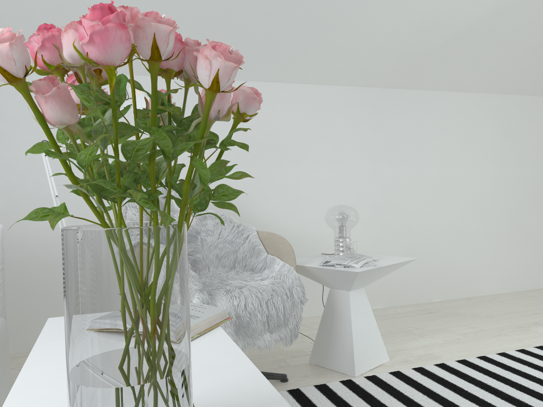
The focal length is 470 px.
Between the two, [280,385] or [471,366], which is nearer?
[280,385]

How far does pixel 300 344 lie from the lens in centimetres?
269

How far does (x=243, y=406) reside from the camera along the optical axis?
763 millimetres

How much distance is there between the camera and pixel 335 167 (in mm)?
3345

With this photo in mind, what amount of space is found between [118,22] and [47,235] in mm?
2541

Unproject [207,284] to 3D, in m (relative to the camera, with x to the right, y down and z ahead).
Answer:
(-0.27, 0.34, 1.98)

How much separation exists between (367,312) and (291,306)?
0.50 metres

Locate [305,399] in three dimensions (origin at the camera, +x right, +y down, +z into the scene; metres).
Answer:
(0.14, 0.82, 1.95)

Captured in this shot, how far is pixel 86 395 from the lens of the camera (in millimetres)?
571

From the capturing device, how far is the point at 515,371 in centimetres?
219

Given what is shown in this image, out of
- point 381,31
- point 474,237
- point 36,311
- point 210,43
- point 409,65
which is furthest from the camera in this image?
point 474,237

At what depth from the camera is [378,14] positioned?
2862 millimetres

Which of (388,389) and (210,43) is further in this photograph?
(388,389)

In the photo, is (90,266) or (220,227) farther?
(220,227)

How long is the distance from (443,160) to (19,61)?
353 centimetres

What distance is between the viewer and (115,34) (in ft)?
1.63

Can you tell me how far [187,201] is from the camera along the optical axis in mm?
617

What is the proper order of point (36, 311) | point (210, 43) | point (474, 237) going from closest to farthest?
point (210, 43)
point (36, 311)
point (474, 237)

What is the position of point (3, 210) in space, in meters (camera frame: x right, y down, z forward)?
(-1.52, 0.04, 2.67)

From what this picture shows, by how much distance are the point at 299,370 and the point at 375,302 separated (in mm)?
1327

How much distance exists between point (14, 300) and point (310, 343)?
1712mm

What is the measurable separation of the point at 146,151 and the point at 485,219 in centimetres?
374

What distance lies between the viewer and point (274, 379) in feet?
7.08
